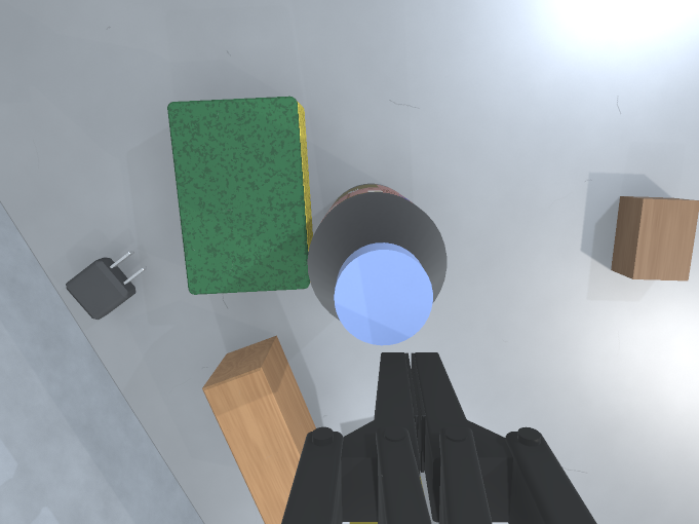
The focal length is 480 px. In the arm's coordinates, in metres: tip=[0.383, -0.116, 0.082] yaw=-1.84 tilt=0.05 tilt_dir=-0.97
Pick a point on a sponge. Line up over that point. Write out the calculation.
Sponge: pixel (242, 193)
Spot straight below the gripper: (397, 326)
Gap right in the image: about -0.079 m
Gap up in the image: about 0.050 m
Image right, in the arm's axes = (cos(yaw), sin(yaw)) = (cos(-1.84), sin(-1.84)) = (-0.266, -0.964)
Image up, in the arm's axes = (-sin(yaw), cos(yaw)) = (0.964, -0.266)
Move = gap right * image right + gap up * image up = -0.079 * (-0.266, -0.964) + 0.050 * (0.964, -0.266) = (0.069, 0.063) m
New position = tip + move = (0.383, -0.116) + (0.069, 0.063) = (0.452, -0.053) m
Distance to move = sqrt(0.069^2 + 0.063^2) = 0.093 m
Already lined up (within 0.02 m)? 0.093 >= 0.02, so no
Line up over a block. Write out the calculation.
Block: pixel (261, 421)
Spot straight below the gripper: (397, 326)
Gap right in the image: about -0.073 m
Gap up in the image: about -0.079 m
Image right, in the arm's axes = (cos(yaw), sin(yaw)) = (cos(-1.84), sin(-1.84)) = (-0.266, -0.964)
Image up, in the arm's axes = (-sin(yaw), cos(yaw)) = (0.964, -0.266)
Move = gap right * image right + gap up * image up = -0.073 * (-0.266, -0.964) + (-0.079) * (0.964, -0.266) = (-0.057, 0.091) m
New position = tip + move = (0.383, -0.116) + (-0.057, 0.091) = (0.326, -0.025) m
Distance to move = sqrt((-0.057)^2 + 0.091^2) = 0.107 m
Already lined up (within 0.02 m)? 0.107 >= 0.02, so no
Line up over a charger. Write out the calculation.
Charger: pixel (103, 287)
Spot straight below the gripper: (397, 326)
Gap right in the image: about -0.174 m
Gap up in the image: about -0.009 m (as if seen from straight overhead; perspective puts the point's pixel above the landing spot)
Image right, in the arm's axes = (cos(yaw), sin(yaw)) = (cos(-1.84), sin(-1.84)) = (-0.266, -0.964)
Image up, in the arm's axes = (-sin(yaw), cos(yaw)) = (0.964, -0.266)
Move = gap right * image right + gap up * image up = -0.174 * (-0.266, -0.964) + (-0.009) * (0.964, -0.266) = (0.038, 0.170) m
New position = tip + move = (0.383, -0.116) + (0.038, 0.170) = (0.421, 0.054) m
Distance to move = sqrt(0.038^2 + 0.170^2) = 0.174 m
Already lined up (within 0.02 m)? 0.174 >= 0.02, so no
